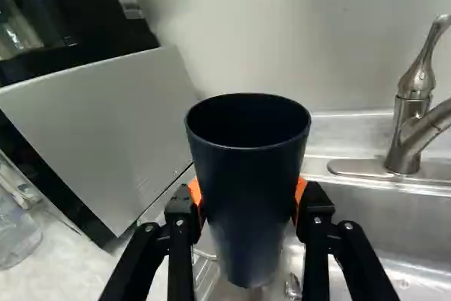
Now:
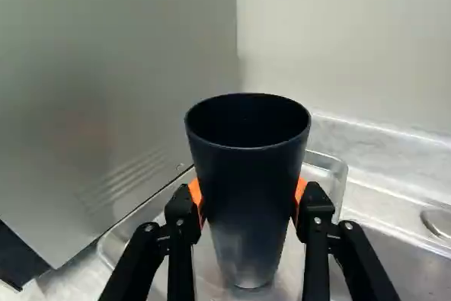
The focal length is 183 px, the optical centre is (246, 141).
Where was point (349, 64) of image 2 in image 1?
[265, 81]
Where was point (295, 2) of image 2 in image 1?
[222, 53]
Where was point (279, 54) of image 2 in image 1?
[224, 84]
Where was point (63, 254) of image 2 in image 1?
[120, 227]
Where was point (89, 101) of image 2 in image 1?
[118, 146]
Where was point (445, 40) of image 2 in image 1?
[309, 55]
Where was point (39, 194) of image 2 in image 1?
[105, 195]
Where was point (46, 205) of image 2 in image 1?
[109, 200]
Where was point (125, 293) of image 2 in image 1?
on the gripper
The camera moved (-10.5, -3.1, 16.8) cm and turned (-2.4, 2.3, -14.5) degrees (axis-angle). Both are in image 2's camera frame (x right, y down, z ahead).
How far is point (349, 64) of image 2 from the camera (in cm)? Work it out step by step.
Same point in image 1: (265, 81)
Lens distortion: small
Corrected for the turn = (265, 81) rotated by (2.4, -2.3, 14.5) degrees = (273, 79)
Shift in x = 273 − 349 = -76 px
Pixels from centre = 273 − 246 = 27 px
Depth = (focal length × move right − pixels from centre × move ahead) / shift = (183 × (-10.5) − 27 × 16.8) / (-76) = (-1921.5 − 453.6) / (-76) = -2375.1 / (-76) = 31.3 cm
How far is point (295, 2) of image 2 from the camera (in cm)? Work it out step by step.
Same point in image 1: (222, 53)
Lens distortion: small
Corrected for the turn = (222, 53) rotated by (2.4, -2.3, 14.5) degrees = (238, 39)
Shift in x = 238 − 295 = -57 px
Pixels from centre = 238 − 246 = -8 px
Depth = (focal length × move right − pixels from centre × move ahead) / shift = (183 × (-10.5) − (-8) × 16.8) / (-57) = (-1921.5 − (-134.4)) / (-57) = -1787.1 / (-57) = 31.4 cm
